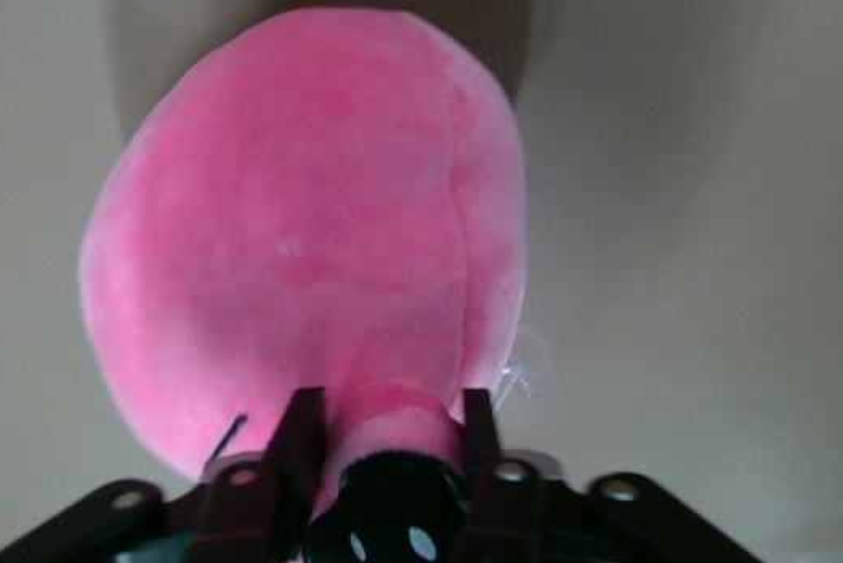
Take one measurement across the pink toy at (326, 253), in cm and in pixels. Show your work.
Actual span ≈ 13.4 cm
Endpoints: (104, 187), (518, 310)
Span in pixels = sqrt((518 - 104)^2 + (310 - 187)^2) = 432 px
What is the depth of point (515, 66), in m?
0.251
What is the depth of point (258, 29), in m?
0.211
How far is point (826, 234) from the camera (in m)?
0.337
